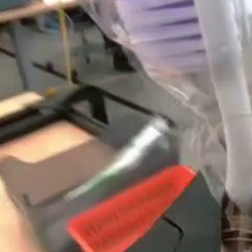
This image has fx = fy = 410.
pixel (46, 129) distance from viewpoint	29.7 inches
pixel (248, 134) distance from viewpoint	3.0 inches
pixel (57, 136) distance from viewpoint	28.7 inches
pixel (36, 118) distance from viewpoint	30.0 inches
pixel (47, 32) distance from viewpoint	176.9 inches
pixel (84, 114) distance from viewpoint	29.3 inches
